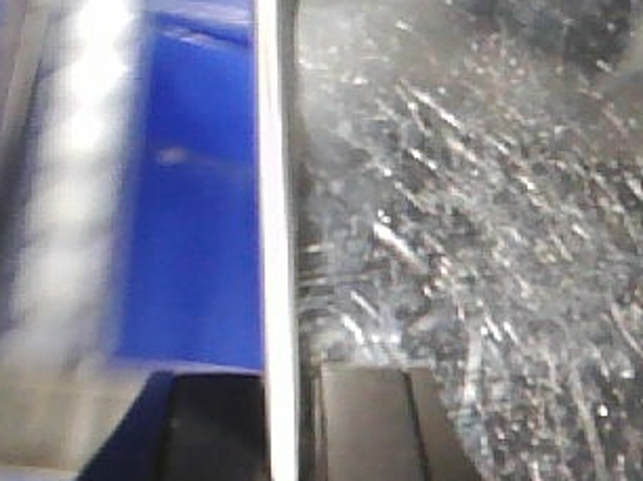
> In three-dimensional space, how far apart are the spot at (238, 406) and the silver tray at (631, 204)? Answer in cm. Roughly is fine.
10
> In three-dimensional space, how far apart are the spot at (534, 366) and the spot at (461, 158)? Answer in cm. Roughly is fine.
4
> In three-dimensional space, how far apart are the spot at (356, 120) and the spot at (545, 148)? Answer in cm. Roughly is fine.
4
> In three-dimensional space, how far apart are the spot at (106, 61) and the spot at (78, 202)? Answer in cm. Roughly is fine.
11
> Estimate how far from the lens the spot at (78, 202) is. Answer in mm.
426
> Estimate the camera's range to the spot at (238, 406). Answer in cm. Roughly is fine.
11
